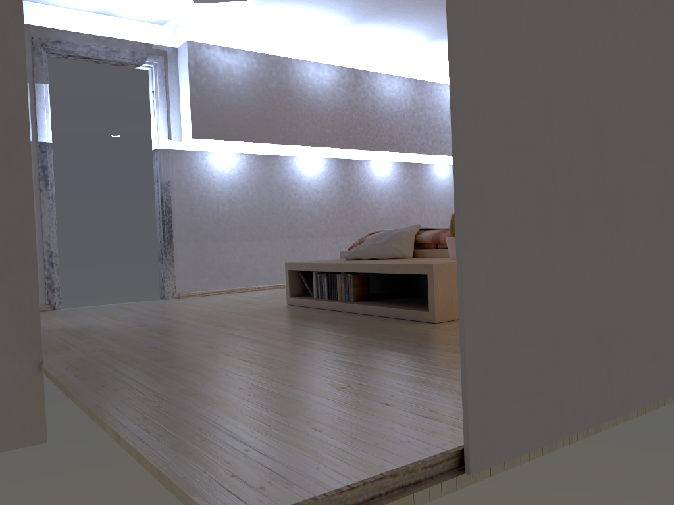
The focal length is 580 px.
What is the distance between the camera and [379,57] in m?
6.19

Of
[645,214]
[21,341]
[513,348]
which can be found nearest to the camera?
[513,348]

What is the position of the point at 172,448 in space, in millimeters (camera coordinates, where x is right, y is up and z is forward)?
(-366, -437, 1299)

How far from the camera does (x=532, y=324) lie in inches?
46.8

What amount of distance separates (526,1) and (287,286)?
3170mm

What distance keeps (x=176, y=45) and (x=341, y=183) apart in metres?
2.10

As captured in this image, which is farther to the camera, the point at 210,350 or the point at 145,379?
the point at 210,350

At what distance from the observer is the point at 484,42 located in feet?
3.65

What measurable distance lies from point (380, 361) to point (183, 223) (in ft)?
11.3

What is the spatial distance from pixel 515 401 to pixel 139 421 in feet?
3.12

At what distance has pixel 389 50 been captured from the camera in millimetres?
6029

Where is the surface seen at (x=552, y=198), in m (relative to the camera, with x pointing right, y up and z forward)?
(0.45, 0.11, 1.23)

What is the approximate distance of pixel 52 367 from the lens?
229cm

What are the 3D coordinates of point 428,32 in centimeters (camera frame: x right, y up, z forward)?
(86, 209, 554)

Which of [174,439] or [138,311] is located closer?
[174,439]

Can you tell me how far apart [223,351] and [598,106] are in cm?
174

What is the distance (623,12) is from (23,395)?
245cm

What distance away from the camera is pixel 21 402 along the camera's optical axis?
2341 mm

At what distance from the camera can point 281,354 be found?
7.69 feet

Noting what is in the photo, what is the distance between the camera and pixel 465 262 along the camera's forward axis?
1.07 m

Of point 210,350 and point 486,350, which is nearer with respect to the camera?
point 486,350

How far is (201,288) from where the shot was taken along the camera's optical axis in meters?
5.25

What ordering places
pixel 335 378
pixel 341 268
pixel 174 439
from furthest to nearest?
pixel 341 268, pixel 335 378, pixel 174 439
